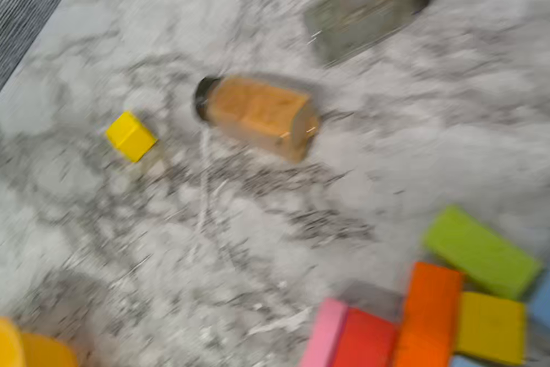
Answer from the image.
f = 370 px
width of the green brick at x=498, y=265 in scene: 3 cm
